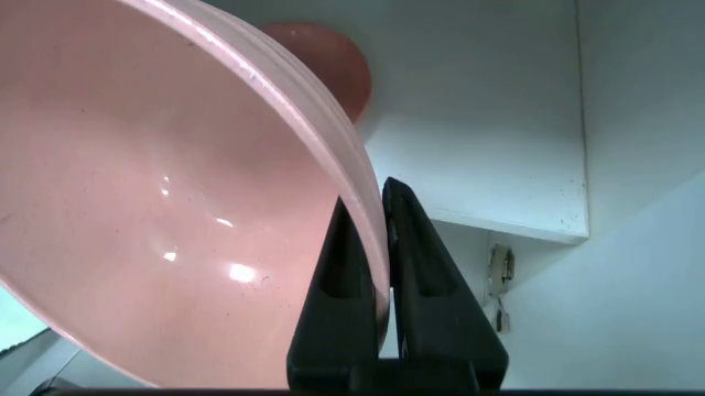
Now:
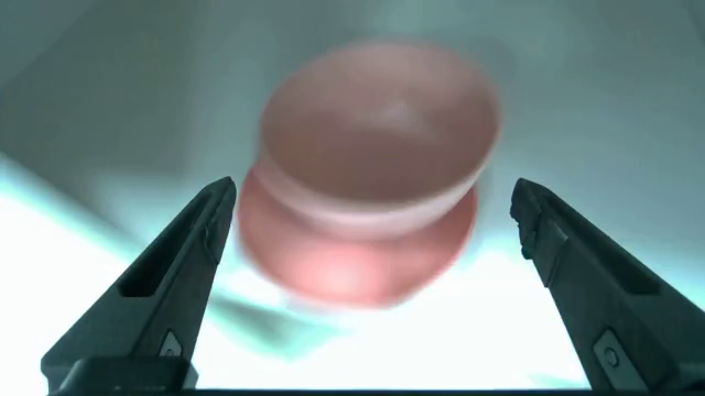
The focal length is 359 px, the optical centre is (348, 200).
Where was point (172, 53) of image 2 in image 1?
out of view
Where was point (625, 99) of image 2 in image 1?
[488, 28]
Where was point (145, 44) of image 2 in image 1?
out of view
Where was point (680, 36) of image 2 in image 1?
out of view
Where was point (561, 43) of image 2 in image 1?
out of view
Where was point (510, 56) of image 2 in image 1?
out of view
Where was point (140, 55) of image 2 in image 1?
out of view
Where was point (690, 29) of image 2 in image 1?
out of view
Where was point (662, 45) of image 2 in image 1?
out of view
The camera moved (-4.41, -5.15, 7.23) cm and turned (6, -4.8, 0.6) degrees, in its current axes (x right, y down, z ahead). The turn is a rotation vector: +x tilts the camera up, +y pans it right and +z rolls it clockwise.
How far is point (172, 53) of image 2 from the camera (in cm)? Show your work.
Match in image 1: out of view, so can't triangulate
Estimated depth ≈ 39.4 cm
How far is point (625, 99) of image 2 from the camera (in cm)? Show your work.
Match in image 1: (488, 28)
Lens distortion: small
Without the rotation = (488, 28) rotated by (-6, 4.8, -0.6) degrees = (515, 65)
Parallax in x = 515 − 625 = -110 px
Pixels from centre = 515 − 348 = 167 px
Depth = (focal length × move right − pixels from centre × move ahead) ÷ parallax = (359 × (-4.41) − 167 × 7.23) ÷ (-110) = (-1583.19 − 1207.41) ÷ (-110) = -2790.6 ÷ (-110) = 25.4 cm
